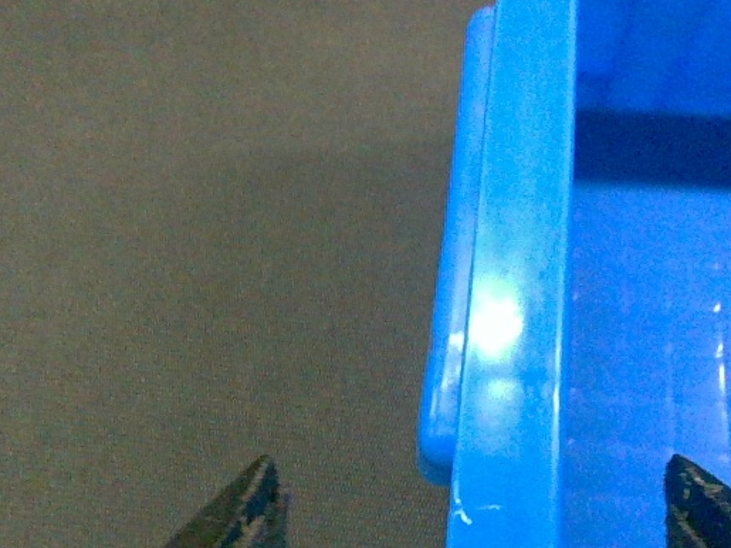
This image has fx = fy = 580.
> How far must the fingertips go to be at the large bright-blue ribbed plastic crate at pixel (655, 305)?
18.8 centimetres
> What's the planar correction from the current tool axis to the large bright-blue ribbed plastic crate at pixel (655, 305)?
right by 9.6 centimetres; down by 4.3 centimetres
